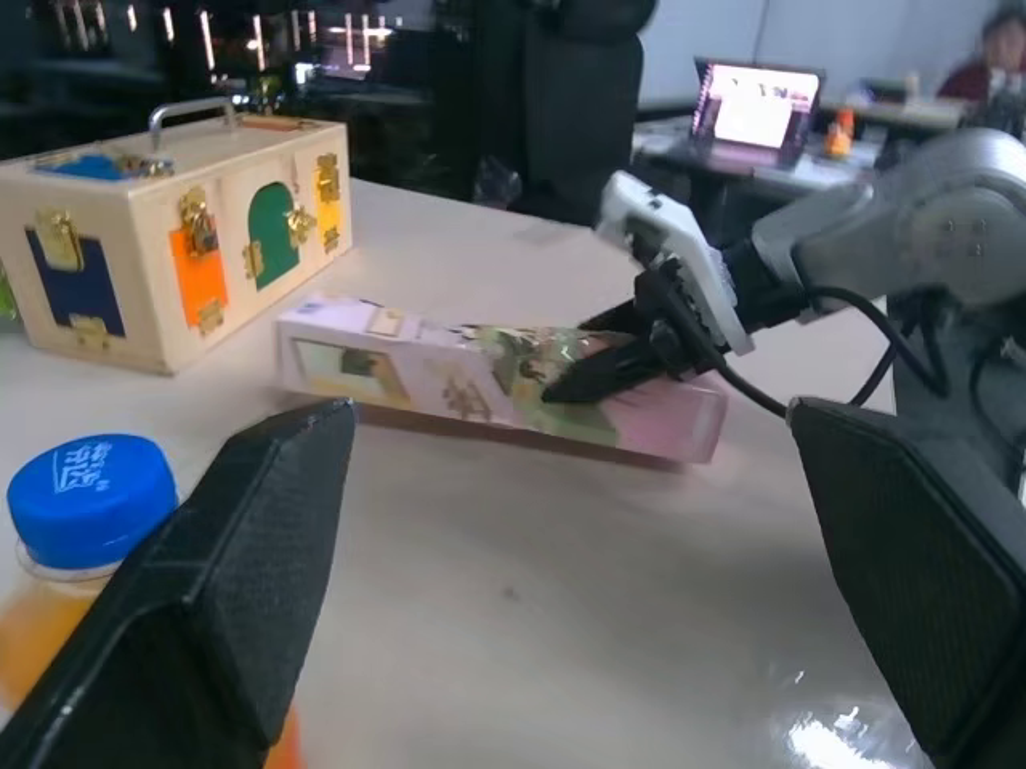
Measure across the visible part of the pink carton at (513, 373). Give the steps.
Physical size: about 25.4 cm
Edges: (278, 330), (724, 412)
Size in the image = sqrt((724 - 278)^2 + (412 - 330)^2) = 453 px
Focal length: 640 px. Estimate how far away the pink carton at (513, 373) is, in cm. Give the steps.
Depth = focal length * physical size / size in the image = 640 * 25.4 / 453 = 35.9 cm
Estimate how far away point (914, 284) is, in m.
0.28
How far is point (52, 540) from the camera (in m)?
0.11
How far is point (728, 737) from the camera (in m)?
0.23
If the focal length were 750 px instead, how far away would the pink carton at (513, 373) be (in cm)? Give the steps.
Depth = focal length * physical size / size in the image = 750 * 25.4 / 453 = 42.1 cm
